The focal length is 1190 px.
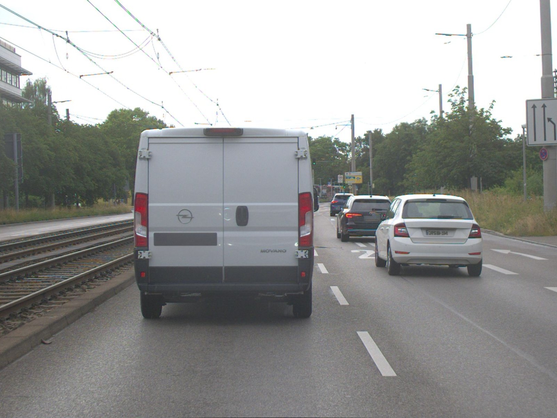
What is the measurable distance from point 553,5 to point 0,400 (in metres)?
35.5

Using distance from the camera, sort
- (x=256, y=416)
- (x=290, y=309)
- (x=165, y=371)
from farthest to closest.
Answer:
(x=290, y=309), (x=165, y=371), (x=256, y=416)

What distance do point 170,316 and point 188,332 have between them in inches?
11.3

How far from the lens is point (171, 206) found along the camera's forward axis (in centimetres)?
1259

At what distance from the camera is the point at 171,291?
41.1ft

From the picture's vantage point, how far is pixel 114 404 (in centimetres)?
842

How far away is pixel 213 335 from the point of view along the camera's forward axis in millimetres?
12454

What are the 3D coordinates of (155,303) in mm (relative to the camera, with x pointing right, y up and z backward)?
(-1316, -1009, -12782)

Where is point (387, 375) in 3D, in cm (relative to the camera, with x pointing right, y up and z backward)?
(89, -136, -980)

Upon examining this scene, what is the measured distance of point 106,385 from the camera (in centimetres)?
930

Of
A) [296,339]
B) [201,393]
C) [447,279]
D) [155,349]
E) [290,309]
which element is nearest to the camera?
[201,393]

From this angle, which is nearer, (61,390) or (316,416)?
(316,416)

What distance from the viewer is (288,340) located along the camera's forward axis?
12148mm

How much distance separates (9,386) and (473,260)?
1211 centimetres

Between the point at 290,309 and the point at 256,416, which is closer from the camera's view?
the point at 256,416

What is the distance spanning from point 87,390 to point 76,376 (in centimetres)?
62

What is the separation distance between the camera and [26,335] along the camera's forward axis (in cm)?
1145

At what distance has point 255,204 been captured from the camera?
12.6 m

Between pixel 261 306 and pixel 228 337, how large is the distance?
3.68 ft

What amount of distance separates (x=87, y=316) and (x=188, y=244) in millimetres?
2075

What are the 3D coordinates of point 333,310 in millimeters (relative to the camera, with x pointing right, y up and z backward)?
(694, -1272, -14993)

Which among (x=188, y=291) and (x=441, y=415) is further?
(x=188, y=291)

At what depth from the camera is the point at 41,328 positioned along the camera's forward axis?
12065 millimetres
